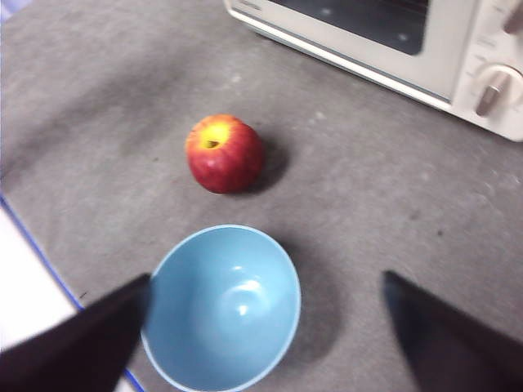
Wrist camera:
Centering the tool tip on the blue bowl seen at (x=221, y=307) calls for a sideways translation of 40 mm to the left.
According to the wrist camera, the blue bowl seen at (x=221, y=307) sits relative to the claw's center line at 133 mm down.
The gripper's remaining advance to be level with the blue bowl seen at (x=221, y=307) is 156 mm.
